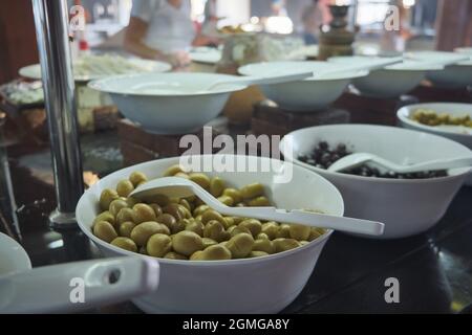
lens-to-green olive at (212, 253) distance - 53.8 centimeters
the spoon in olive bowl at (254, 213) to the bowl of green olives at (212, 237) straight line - 4.2 centimeters
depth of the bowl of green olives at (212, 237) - 58.7 centimeters
